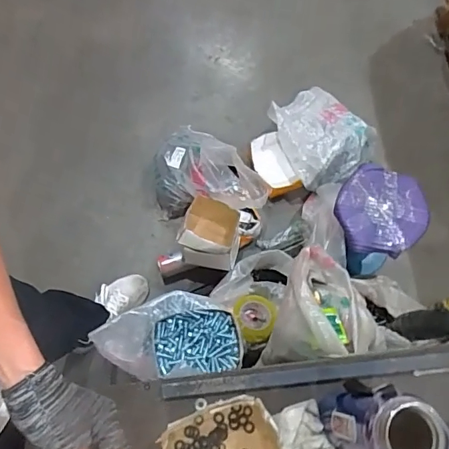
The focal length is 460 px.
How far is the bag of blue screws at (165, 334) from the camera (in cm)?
98.1
